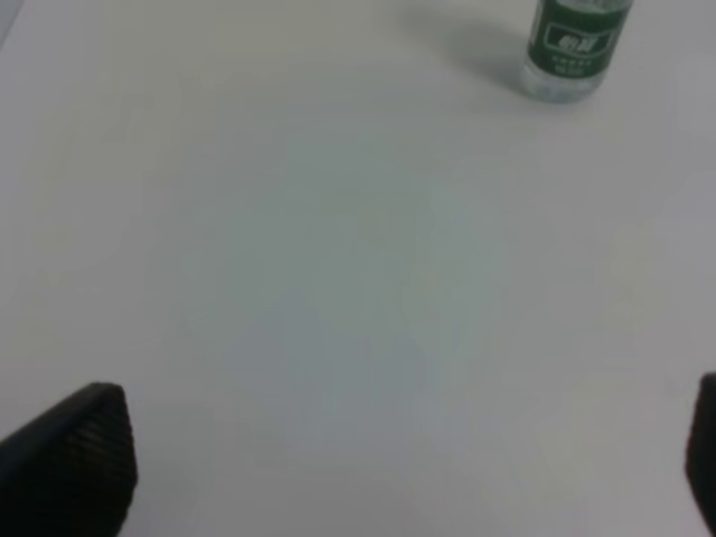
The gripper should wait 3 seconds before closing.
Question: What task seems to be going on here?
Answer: The gripper may be about to reach for something on the table, but the exact task isn't clear from this one photo.

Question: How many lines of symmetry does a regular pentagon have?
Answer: A regular pentagon has five lines of symmetry.

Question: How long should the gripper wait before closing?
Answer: 3 seconds

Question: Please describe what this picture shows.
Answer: A mostly empty pale surface is seen from above, with part of a green-labelled container at the top right and dark gripper tips at the lower left and right edges.

Question: i need the depth for the point near [281, 224]
In centimetres, please. Format: JSON
Answer: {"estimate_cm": 41.5}

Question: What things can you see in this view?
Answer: A clear bottle with a green label, a pale tabletop, and two dark gripper fingers at the edges.

